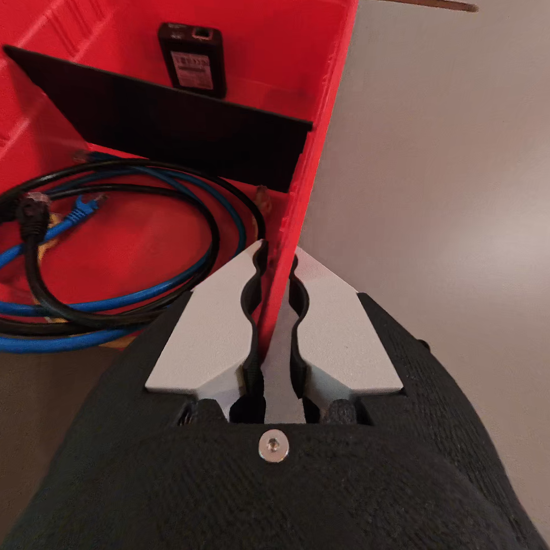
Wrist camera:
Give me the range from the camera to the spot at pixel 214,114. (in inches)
6.2 inches.
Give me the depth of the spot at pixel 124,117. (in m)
0.181 meters.
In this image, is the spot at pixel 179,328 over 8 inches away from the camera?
No.
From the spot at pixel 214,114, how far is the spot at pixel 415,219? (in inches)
7.4 inches.
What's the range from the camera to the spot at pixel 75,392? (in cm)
17.7 centimeters.
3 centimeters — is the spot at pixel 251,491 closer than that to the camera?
No.
